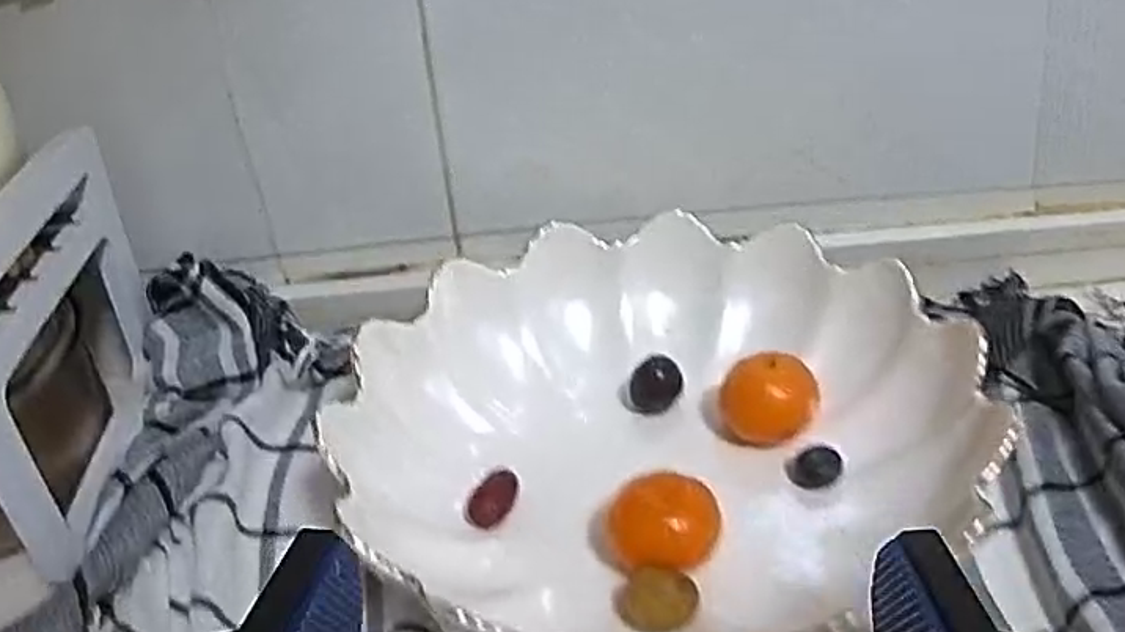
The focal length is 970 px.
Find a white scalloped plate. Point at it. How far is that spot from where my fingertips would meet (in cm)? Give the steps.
Where the fingertips would meet: pixel (613, 548), depth ~ 13.1 cm
White scalloped plate: pixel (509, 373), depth ~ 47.2 cm
Forward = object depth - fingertip depth = 47.2 - 13.1 = 34.1 cm
Right of the fingertips ~ -5.1 cm
Down from the fingertips ~ 0.3 cm
Distance = sqrt(forward**2 + right**2 + down**2) = sqrt(34.1**2 + (-5.1)**2 + 0.3**2) = 34.5 cm
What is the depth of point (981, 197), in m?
0.539
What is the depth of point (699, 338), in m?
0.500
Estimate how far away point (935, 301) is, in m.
0.519
